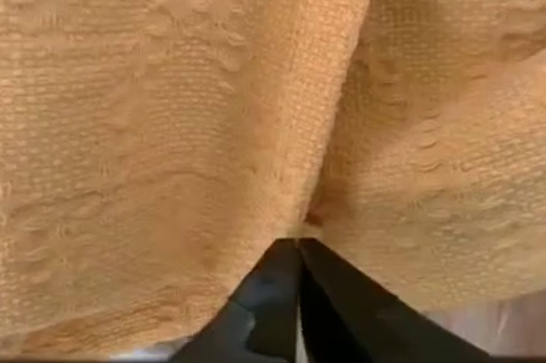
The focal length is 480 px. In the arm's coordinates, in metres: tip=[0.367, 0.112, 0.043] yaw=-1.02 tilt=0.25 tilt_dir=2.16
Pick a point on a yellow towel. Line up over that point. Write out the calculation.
Yellow towel: at (166, 84)
Spot straight below the gripper: (308, 230)
Gap right in the picture: about -0.032 m
Gap up in the picture: about 0.038 m
Picture right, in the arm's axes = (cos(yaw), sin(yaw)) = (cos(-1.02), sin(-1.02)) = (0.523, -0.852)
Picture up, in the arm's axes = (-sin(yaw), cos(yaw)) = (0.852, 0.523)
Move = gap right * picture right + gap up * picture up = -0.032 * (0.523, -0.852) + 0.038 * (0.852, 0.523) = (0.016, 0.047) m
New position = tip + move = (0.367, 0.112) + (0.016, 0.047) = (0.383, 0.159) m
Length of the move = sqrt(0.016^2 + 0.047^2) = 0.050 m
Already lined up (within 0.02 m)? 0.050 >= 0.02, so no
